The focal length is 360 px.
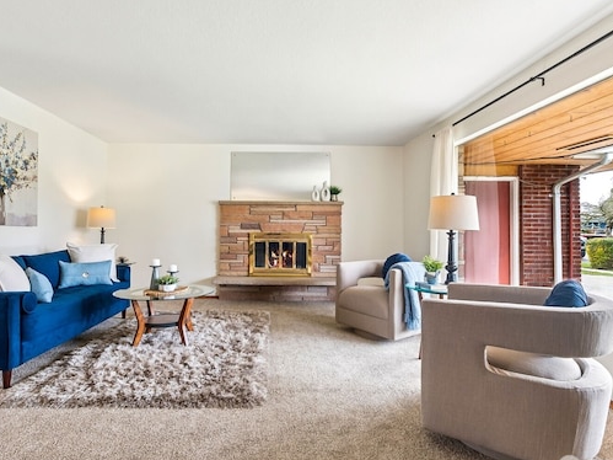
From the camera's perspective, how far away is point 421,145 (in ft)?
17.0

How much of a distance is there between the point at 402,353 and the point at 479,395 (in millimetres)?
1513

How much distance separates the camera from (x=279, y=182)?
223 inches

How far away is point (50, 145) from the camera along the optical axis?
159 inches

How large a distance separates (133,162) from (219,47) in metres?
3.60

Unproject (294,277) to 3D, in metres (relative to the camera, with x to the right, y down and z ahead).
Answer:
(-0.21, 0.73, 5.54)

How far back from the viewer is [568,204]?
4.02 meters

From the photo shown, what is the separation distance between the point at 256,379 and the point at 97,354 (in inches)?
55.9

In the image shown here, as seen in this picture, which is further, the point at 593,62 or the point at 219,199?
the point at 219,199

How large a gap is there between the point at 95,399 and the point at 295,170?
4.23m

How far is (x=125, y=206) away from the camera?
5450 mm

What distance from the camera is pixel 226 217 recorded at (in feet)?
18.2

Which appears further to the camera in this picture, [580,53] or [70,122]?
[70,122]

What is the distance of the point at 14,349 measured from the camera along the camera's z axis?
7.39 feet

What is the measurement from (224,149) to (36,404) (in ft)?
13.9

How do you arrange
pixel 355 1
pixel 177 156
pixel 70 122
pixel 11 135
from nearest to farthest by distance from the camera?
pixel 355 1
pixel 11 135
pixel 70 122
pixel 177 156

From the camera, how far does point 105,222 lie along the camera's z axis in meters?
4.57

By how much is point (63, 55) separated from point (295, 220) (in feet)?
12.1

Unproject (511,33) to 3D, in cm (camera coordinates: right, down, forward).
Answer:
(136, -131, 248)

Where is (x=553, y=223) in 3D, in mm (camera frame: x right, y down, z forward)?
(2735, -80, 4245)

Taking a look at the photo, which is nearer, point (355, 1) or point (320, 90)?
point (355, 1)

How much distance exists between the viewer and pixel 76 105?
146 inches

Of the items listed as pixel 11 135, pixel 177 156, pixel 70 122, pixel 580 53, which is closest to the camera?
pixel 580 53
